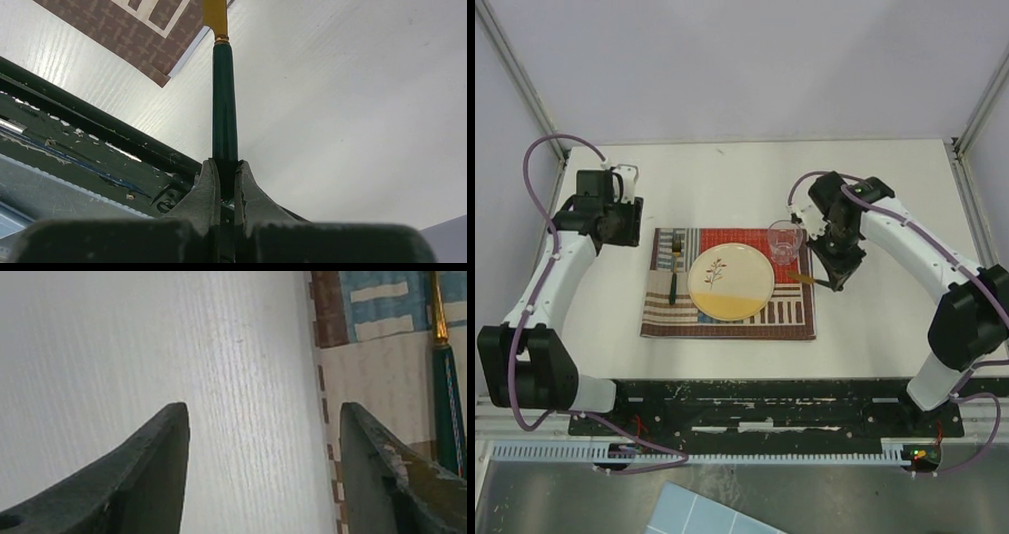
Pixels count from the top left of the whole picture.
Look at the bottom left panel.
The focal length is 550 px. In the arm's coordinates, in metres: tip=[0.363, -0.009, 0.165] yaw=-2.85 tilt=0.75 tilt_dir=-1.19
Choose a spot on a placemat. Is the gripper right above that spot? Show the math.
Placemat: pixel (374, 288)
Going straight down, the gripper lands at: (285, 343)
Error right in the image ≈ 0.045 m
Error up in the image ≈ 0.029 m
Image right, in the arm's axes = (cos(yaw), sin(yaw)) = (cos(-2.85), sin(-2.85)) = (-0.958, -0.287)
Image up, in the arm's axes = (-sin(yaw), cos(yaw)) = (0.287, -0.958)
Move = error right × image right + error up × image up = 0.045 × (-0.958, -0.287) + 0.029 × (0.287, -0.958) = (-0.035, -0.041) m
New position = tip + move = (0.363, -0.009) + (-0.035, -0.041) = (0.328, -0.050) m
Distance to move = √((-0.035)² + (-0.041)²) = 0.054 m
Lined up (within 0.02 m)? 0.054 ≥ 0.02, so no
